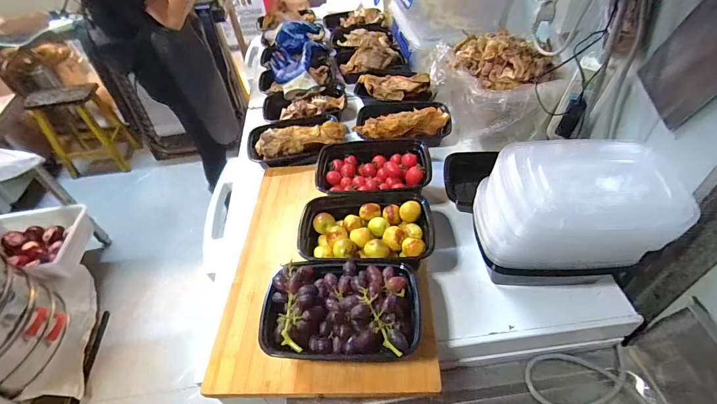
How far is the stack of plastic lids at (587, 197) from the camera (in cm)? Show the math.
Opposite edges: (472, 206), (699, 206)
True span ~ 30.4 cm
Span in the image = 699 - 472 = 227 px
Focal length ~ 370 px
Distance from the camera = focal length * true span / span in the image = 370 * 30.4 / 227 = 49.6 cm
